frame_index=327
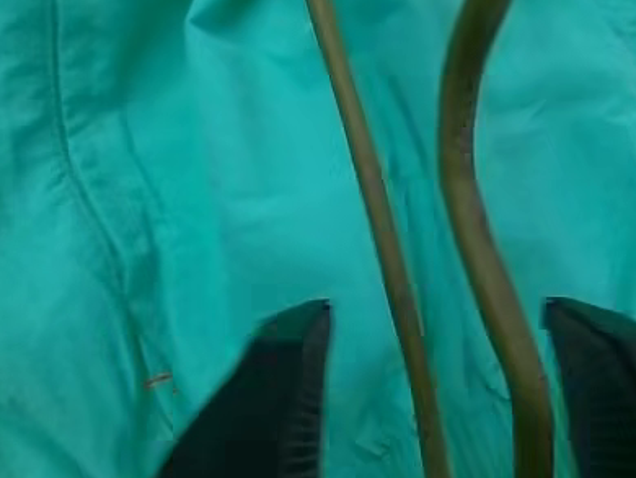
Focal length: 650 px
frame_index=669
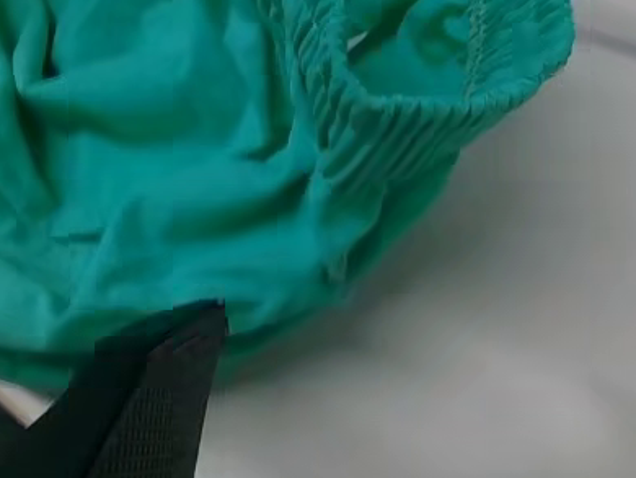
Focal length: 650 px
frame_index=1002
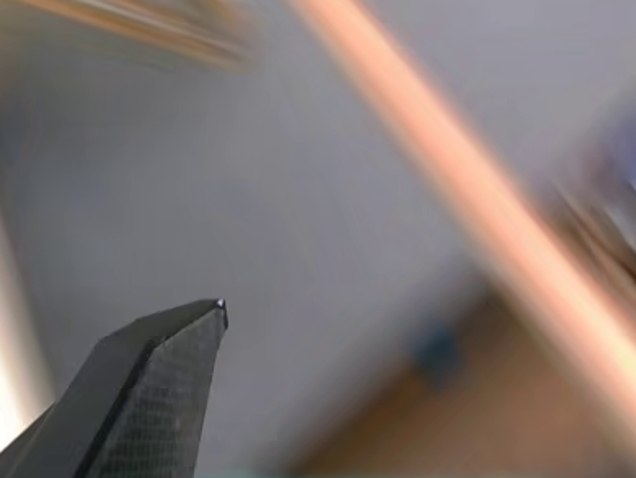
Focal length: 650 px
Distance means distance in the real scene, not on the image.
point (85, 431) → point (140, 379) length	1 cm
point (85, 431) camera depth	7 cm
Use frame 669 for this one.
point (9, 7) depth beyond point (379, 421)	4 cm
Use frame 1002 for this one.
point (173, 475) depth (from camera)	8 cm
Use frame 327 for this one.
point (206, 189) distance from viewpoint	15 cm
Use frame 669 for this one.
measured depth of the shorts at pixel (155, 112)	17 cm
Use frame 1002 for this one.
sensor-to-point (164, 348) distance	8 cm
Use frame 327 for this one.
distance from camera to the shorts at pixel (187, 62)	16 cm
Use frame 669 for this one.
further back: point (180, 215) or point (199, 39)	Point (199, 39)
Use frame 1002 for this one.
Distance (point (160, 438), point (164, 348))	1 cm
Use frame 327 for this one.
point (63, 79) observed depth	15 cm
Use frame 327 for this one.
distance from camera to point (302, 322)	9 cm
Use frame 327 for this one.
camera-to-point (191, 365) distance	14 cm
